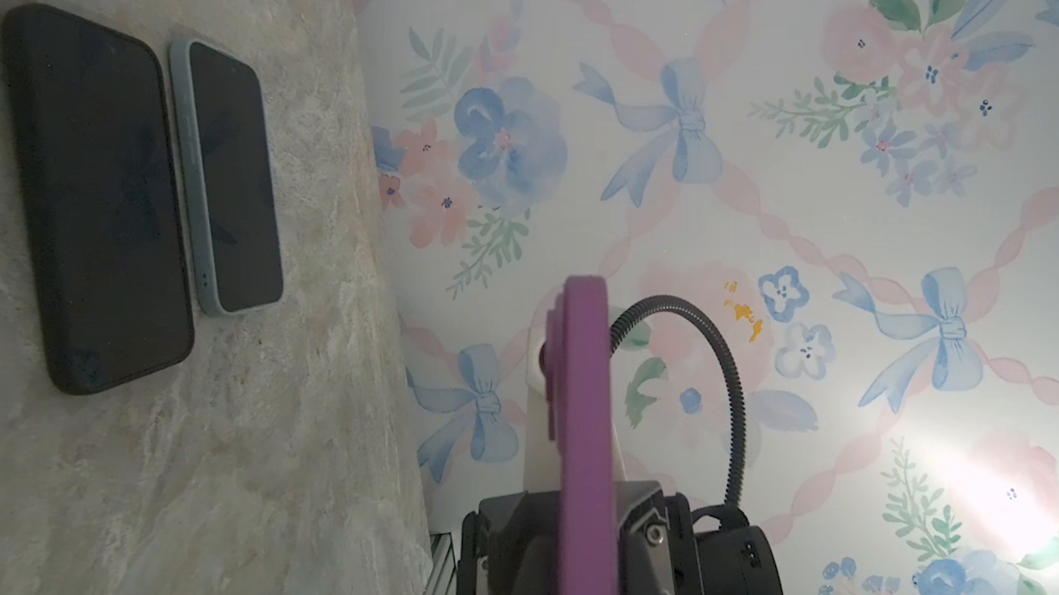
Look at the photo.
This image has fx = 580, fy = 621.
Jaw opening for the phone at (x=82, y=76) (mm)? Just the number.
67
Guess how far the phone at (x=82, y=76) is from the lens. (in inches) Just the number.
9.8
